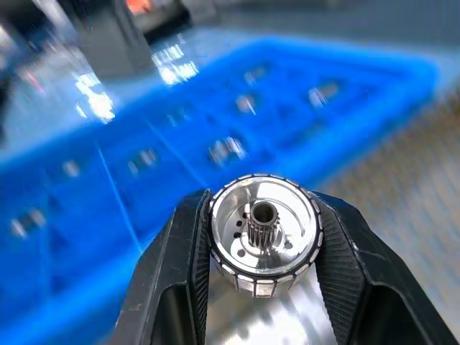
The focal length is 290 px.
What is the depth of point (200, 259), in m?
0.068
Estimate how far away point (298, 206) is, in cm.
8.5
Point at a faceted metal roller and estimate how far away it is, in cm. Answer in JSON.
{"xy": [266, 229], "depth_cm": 7.7}
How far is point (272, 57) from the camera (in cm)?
34.8
